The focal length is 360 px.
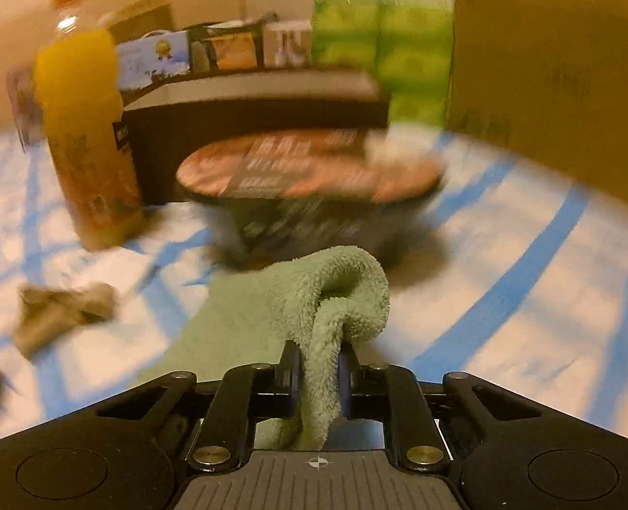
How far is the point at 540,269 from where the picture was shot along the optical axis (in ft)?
0.966

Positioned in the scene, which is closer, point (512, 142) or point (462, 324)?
point (462, 324)

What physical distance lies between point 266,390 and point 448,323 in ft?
0.648

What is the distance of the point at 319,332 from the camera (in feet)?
0.387

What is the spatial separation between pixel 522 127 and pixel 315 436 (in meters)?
0.525

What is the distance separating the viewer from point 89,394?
0.201 m

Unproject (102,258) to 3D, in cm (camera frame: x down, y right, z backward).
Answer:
(0.2, -21.2, -32.1)

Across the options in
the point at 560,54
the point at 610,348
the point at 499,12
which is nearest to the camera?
the point at 610,348

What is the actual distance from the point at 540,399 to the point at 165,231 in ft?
1.214

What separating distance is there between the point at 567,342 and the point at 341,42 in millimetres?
596

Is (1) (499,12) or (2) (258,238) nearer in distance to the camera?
(2) (258,238)

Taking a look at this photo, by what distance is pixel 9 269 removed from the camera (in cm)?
31.1

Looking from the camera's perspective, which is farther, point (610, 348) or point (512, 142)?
point (512, 142)

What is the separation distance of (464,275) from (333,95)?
21.0 centimetres

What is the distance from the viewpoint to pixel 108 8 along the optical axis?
3.953ft

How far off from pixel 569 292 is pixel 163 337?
1.115 feet

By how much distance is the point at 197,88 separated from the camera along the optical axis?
547mm

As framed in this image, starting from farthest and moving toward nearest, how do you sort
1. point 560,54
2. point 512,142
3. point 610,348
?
point 512,142
point 560,54
point 610,348

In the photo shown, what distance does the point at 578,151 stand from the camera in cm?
39.1

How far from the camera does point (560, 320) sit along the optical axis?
242mm

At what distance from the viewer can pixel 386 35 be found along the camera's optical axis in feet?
1.767

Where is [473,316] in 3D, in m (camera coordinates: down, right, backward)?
(0.046, 0.121, -0.255)

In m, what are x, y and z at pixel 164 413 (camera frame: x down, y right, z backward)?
(0.034, -0.033, -0.070)
